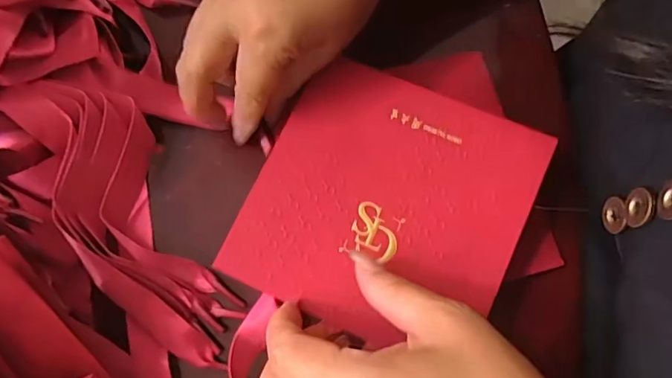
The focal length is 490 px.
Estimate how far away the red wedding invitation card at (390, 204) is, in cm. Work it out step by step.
Edge pixels: (452, 98), (337, 329)
Physical span ≈ 13.8 cm
Apparent span = √((452 - 337)² + (329 - 98)²) = 258 px
Distance from the camera = focal length × physical span / apparent span = 490 × 13.8 / 258 = 26.2 cm
